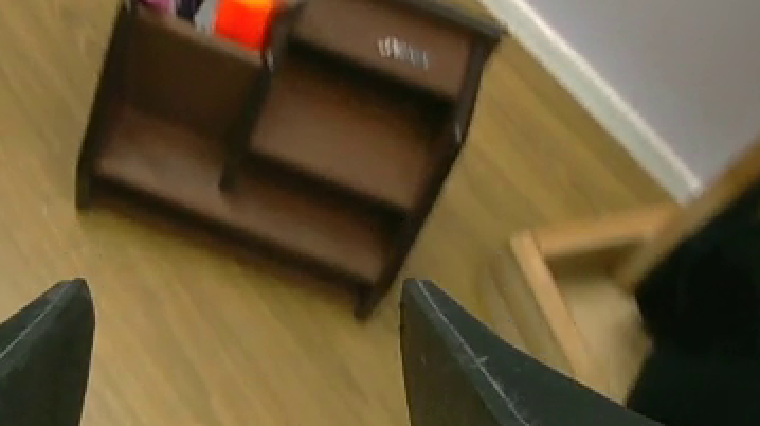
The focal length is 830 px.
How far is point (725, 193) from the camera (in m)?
0.460
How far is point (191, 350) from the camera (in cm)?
46.2
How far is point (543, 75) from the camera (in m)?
0.655
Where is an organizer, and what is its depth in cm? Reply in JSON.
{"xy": [310, 149], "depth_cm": 44.8}
